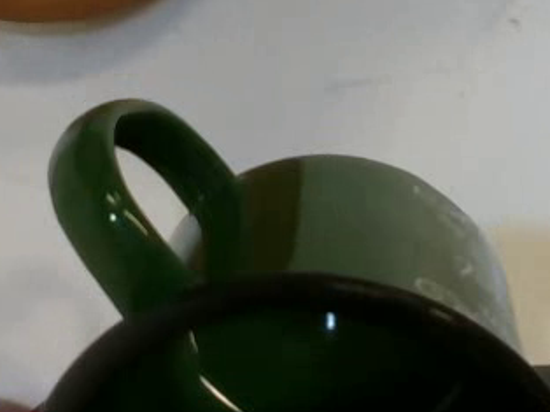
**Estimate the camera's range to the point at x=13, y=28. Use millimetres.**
377 millimetres

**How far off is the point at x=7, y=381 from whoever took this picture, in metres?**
0.381 metres

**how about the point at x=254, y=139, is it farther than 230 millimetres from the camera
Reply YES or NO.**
YES

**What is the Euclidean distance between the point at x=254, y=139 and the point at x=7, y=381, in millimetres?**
124 millimetres

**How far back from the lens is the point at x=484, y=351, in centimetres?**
14.7 centimetres

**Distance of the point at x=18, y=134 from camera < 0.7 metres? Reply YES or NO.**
YES

